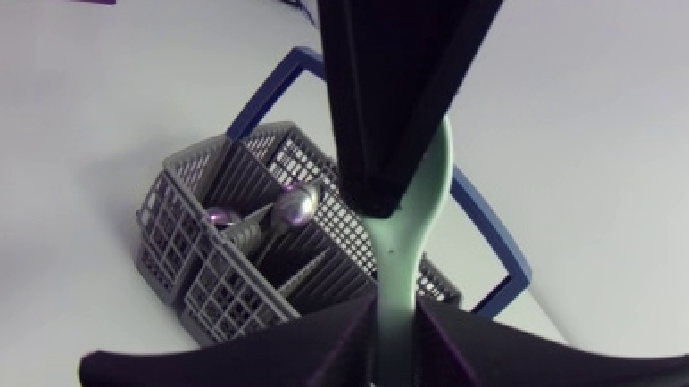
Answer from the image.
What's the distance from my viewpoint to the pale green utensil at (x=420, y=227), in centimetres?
9.6
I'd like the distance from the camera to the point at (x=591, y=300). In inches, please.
24.7
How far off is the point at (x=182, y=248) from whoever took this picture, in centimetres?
26.5
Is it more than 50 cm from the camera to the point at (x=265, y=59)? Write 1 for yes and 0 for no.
1
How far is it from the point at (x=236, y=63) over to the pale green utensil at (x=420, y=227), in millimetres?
603
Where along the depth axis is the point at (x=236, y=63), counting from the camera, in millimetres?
622
